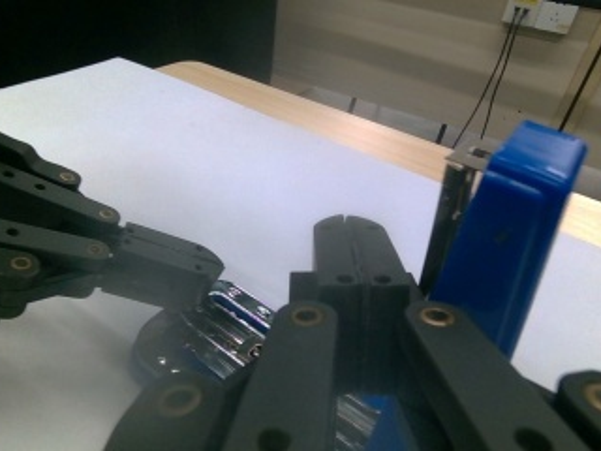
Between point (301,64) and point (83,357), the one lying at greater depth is point (301,64).
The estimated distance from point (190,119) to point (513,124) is 1191 mm.
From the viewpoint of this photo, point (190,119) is 356 mm away.
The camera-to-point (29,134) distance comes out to 323 mm.
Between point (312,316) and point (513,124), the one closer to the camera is point (312,316).
